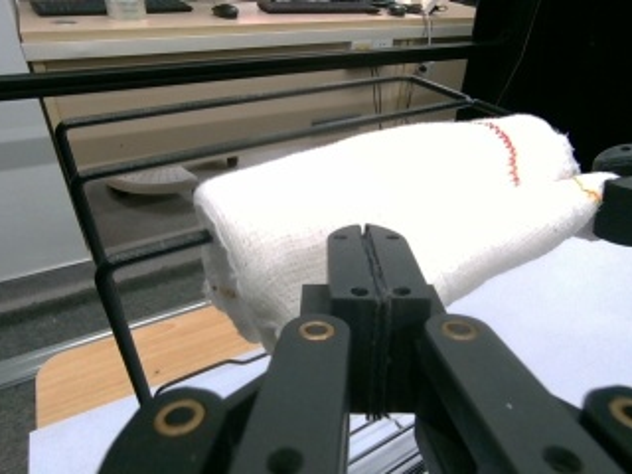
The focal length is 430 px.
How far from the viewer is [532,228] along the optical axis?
143 mm

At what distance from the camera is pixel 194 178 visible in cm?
179.3

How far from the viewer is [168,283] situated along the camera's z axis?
1397 mm

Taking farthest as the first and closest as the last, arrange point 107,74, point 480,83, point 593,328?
point 480,83 → point 107,74 → point 593,328

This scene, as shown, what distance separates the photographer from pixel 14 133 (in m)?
1.080

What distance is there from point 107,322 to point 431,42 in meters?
1.469

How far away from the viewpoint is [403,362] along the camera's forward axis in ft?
0.257

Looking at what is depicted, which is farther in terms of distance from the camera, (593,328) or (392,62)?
(392,62)

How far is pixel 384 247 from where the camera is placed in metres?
0.096

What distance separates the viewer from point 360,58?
3.637 feet

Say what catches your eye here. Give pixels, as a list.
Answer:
- cloth [394, 188]

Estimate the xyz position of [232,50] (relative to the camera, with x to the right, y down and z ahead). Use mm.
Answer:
(-244, -543, 1245)

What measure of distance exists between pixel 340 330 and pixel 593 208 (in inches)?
4.73

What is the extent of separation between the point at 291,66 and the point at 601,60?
3.379ft

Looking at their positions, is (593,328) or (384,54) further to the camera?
(384,54)

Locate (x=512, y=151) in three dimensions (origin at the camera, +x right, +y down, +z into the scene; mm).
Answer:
(73, -32, 159)

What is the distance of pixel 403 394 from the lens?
0.269 feet

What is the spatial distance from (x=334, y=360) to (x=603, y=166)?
13.9cm
